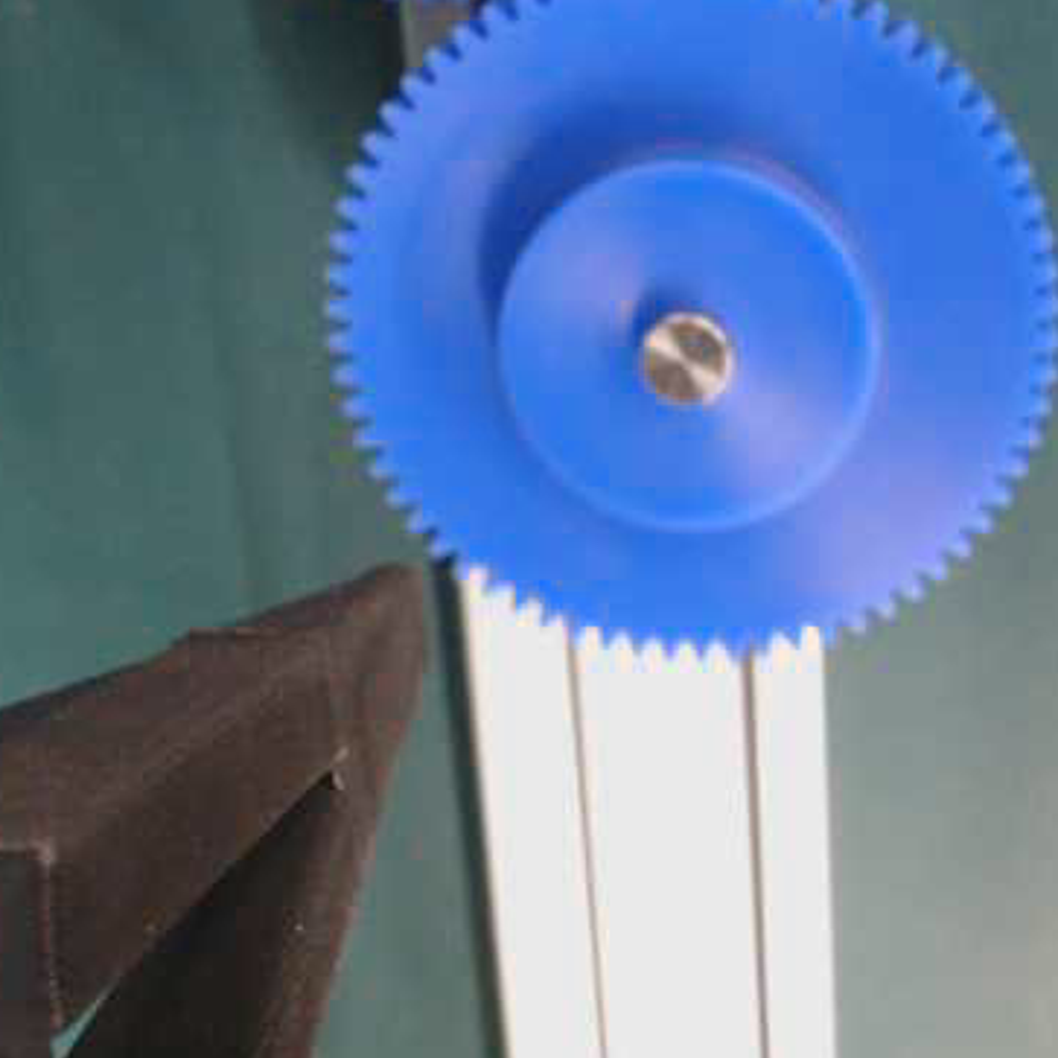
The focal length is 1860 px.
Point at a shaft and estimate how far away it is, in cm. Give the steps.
Location: (686, 359)
Endpoints: (642, 358), (733, 358)
Span in pixels = 733 - 642 = 91 px
Real span: about 1.2 cm
Distance = focal length * real span / span in pixels = 1860 * 1.2 / 91 = 24.5 cm
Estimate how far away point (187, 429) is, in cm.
34.4
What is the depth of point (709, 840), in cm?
35.4
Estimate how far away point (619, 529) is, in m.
0.263
